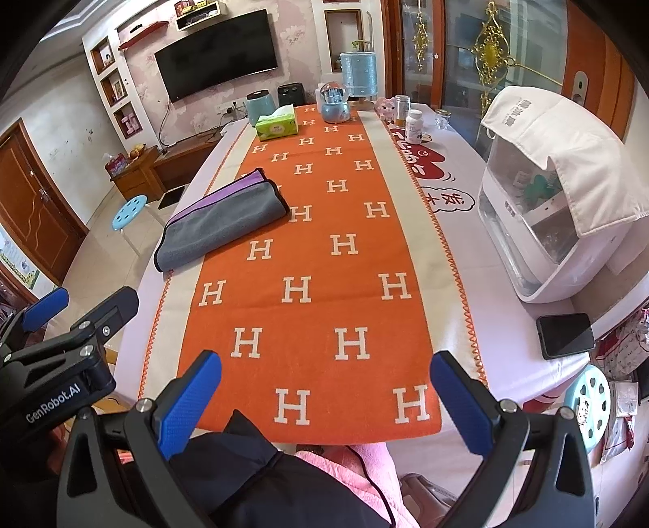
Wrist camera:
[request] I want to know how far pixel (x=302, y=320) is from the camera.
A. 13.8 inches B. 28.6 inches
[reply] A
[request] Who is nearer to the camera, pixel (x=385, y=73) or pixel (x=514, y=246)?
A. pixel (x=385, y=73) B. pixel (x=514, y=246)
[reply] B
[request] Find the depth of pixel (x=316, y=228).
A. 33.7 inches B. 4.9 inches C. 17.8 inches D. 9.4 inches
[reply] C
